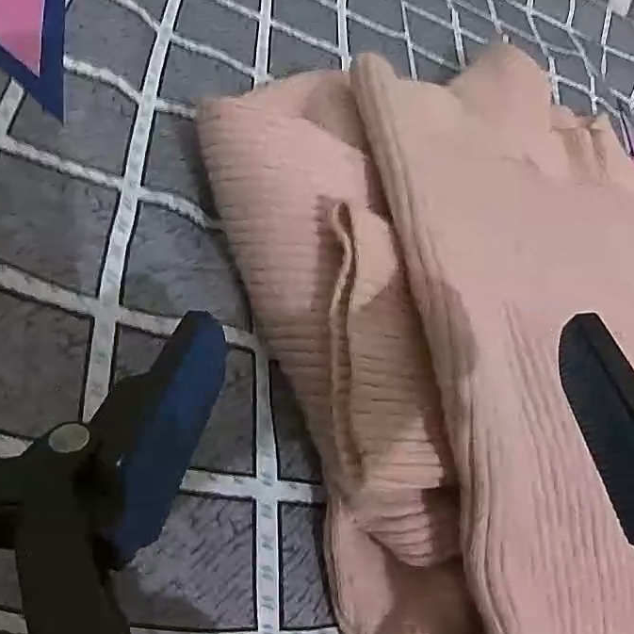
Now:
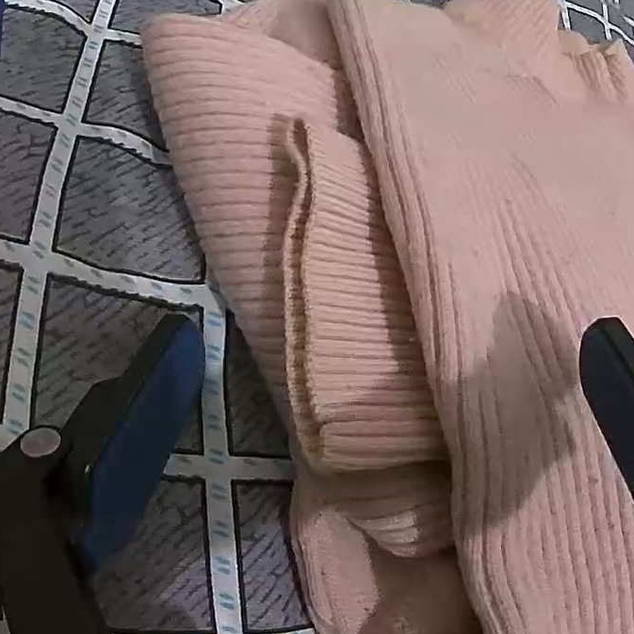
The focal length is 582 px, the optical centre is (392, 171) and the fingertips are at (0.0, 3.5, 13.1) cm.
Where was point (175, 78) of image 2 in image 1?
[231, 157]
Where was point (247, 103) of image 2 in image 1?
[294, 183]
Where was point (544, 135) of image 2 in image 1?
[533, 212]
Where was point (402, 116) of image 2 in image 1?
[423, 198]
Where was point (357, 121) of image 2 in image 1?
[385, 203]
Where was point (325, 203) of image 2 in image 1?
[365, 274]
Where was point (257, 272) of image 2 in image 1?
[305, 329]
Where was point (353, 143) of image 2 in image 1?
[384, 223]
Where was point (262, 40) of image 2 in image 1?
[304, 125]
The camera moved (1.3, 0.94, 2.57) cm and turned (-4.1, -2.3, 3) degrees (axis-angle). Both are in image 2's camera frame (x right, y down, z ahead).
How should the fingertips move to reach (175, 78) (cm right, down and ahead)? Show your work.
In image 1: (231, 157)
Lens distortion: too large to triangulate
Depth by eye ≈ 13.1 cm
Right of the camera ≈ -5.2 cm
Down from the camera ≈ -2.2 cm
Offset = (right, down, depth) - fingertips = (-5.2, -2.2, 13.1) - (0.0, 3.5, 13.1) = (-5.2, -5.7, 0.0) cm
If I closed now, would that point be between the fingertips? no
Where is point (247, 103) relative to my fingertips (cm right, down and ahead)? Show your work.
In image 1: (294, 183)
Lens distortion: small
With the camera's turn undone = (294, 183) rotated by (4.1, 2.3, -3) degrees = (317, 146)
Disparity in x = 317 - 247 = 70 px
Pixels from centre = 317 - 392 = -75 px
Depth = (focal length · move right - pixels from centre · move ahead) / disparity = (582 · 1.3 - (-75) · 2.57) / 70 = (756.6 - (-192.75)) / 70 = 949.35 / 70 = 13.6 cm
Right of the camera = (x - centre x) · depth / focal length = (247 - 392) · 13.6 / 582 = -3.4 cm
Down from the camera = (y - centre y) · depth / focal length = (103 - 171) · 13.6 / 582 = -1.6 cm
Offset = (right, down, depth) - fingertips = (-3.4, -1.6, 13.6) - (0.0, 3.5, 13.1) = (-3.4, -5.1, 0.5) cm
If I closed now, would that point be between the fingertips? no
